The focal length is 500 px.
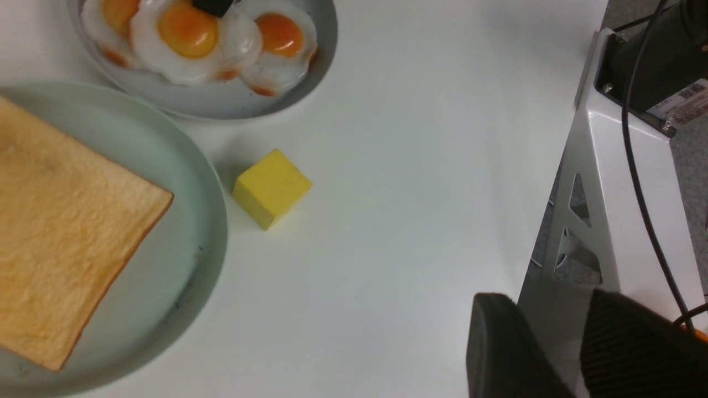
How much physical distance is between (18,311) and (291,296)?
6.01 inches

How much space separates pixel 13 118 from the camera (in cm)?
29.0

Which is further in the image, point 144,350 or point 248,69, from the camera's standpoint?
point 248,69

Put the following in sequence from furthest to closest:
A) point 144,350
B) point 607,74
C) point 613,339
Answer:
point 607,74, point 144,350, point 613,339

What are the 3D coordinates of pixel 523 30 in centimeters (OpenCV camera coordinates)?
(16.6, -17.5, 50.1)

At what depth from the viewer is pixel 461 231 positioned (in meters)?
0.40

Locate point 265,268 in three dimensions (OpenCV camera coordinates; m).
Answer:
(-0.061, 0.043, 0.337)

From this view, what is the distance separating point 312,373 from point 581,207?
1.204ft

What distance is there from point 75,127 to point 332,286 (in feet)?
0.65

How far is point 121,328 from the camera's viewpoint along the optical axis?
0.29 metres

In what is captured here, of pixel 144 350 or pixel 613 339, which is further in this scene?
pixel 144 350

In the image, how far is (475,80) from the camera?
0.46 metres

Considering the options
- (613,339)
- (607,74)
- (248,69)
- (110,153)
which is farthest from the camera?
(607,74)

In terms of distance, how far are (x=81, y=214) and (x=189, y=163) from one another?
0.240ft

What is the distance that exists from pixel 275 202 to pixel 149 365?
11.7cm

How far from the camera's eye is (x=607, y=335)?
0.11m

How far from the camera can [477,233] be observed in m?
0.40

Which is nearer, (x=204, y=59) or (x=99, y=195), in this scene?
(x=99, y=195)

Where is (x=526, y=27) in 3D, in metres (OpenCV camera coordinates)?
(0.171, -0.179, 0.504)

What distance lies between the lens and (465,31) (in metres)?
0.47

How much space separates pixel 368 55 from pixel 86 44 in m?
0.21

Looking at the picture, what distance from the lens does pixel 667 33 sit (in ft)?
1.46

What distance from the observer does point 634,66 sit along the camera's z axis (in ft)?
1.53
